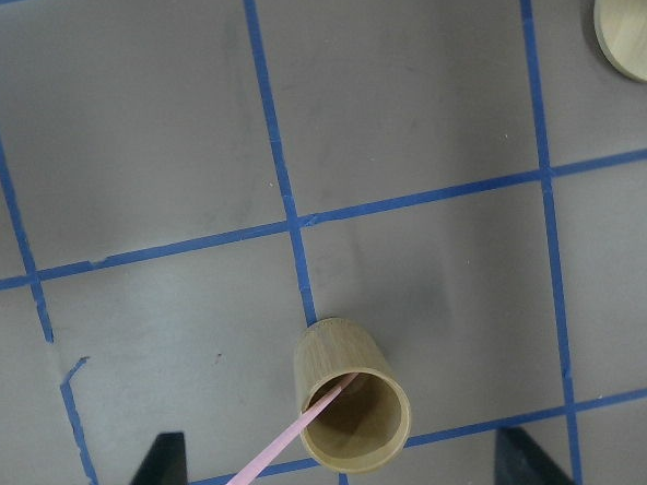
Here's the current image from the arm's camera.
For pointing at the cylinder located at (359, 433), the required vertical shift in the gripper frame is down.
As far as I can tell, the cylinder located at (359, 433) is 41.7 cm from the camera.
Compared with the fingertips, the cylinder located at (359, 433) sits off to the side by 3.6 cm to the right.
